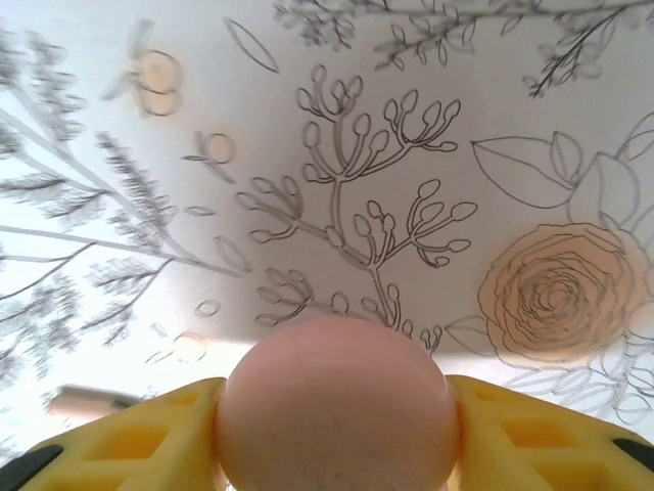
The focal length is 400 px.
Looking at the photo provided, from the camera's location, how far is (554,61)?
0.268 feet

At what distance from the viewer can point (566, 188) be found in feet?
0.295

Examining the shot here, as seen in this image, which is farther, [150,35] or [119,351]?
[119,351]

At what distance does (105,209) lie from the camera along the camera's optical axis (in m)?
0.098

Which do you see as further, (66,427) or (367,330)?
(66,427)

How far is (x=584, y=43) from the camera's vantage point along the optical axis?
0.080 m

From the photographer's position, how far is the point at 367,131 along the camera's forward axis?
0.088 meters

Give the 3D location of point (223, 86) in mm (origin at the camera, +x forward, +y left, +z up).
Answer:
(87, 23, 35)

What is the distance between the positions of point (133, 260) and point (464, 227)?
0.272 feet

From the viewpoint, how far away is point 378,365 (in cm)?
7.4

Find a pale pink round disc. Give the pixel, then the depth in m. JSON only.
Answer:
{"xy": [337, 393], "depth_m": 0.072}

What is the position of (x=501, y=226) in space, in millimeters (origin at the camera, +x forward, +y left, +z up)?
(94, -40, 4)

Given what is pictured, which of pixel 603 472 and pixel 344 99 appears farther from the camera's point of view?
pixel 344 99

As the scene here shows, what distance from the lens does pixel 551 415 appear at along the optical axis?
0.231 ft

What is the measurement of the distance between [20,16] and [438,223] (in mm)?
102

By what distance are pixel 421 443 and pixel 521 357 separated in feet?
0.154

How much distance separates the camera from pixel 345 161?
0.091 m
